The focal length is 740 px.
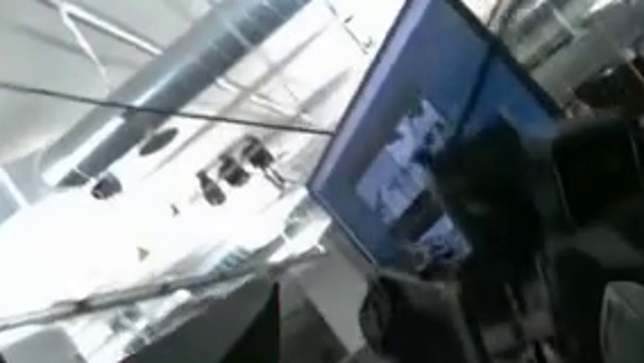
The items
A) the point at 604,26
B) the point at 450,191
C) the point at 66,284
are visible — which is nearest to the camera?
the point at 450,191

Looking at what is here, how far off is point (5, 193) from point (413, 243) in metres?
3.15

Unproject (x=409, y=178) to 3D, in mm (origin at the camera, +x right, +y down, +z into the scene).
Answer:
(155, -6, 1277)

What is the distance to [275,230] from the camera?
206.87 inches

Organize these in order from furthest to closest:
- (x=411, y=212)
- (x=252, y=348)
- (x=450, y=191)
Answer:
(x=411, y=212) > (x=450, y=191) > (x=252, y=348)

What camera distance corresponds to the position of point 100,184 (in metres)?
4.50

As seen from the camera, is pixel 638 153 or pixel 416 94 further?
pixel 416 94

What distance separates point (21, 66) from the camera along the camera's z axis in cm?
359.6

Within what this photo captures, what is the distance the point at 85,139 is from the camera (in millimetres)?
3948

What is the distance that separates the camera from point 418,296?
24.19 inches

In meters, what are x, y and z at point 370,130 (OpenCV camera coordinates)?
(0.089, -0.090, 1.296)

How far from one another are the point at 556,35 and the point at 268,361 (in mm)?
5498

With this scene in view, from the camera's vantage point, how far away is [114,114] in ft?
12.93

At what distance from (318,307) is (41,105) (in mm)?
2252

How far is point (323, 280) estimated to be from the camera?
513.9 cm

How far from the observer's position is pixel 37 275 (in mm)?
4484

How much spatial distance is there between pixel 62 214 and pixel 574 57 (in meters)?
3.59

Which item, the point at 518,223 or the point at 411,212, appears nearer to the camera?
the point at 518,223

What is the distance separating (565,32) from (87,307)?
3.79 meters

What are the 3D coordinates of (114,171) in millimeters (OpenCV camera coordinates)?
(-1189, -59, 4343)

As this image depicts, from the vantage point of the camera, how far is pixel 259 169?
5248 millimetres

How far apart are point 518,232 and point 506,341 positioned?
7.3 centimetres

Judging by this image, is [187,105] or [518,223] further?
[187,105]
